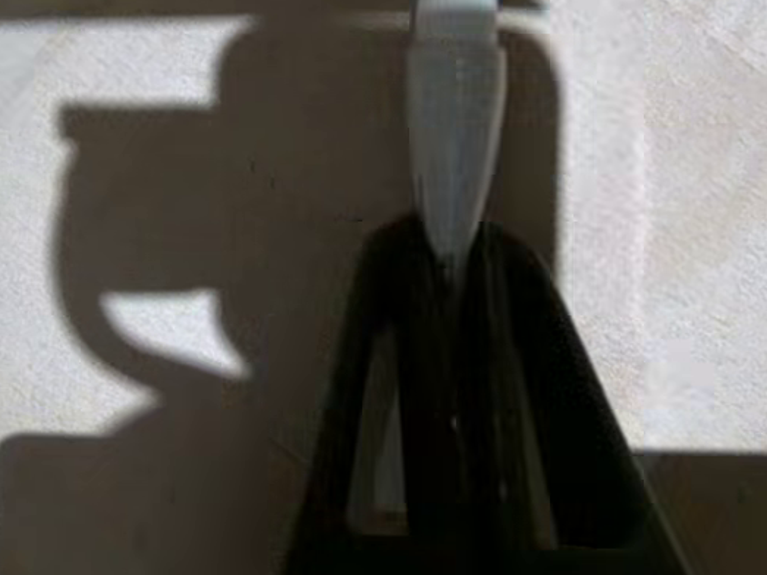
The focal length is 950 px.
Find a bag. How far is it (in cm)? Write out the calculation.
Pixel: (453, 91)
Opposite edges: (405, 112), (503, 112)
Apparent span = 503 - 405 = 98 px
Physical span ≈ 1.2 cm
Distance = focal length · physical span / apparent span = 950 · 1.2 / 98 = 11.6 cm
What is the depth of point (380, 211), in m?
0.126
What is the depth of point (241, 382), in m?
0.129
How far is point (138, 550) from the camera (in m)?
0.134
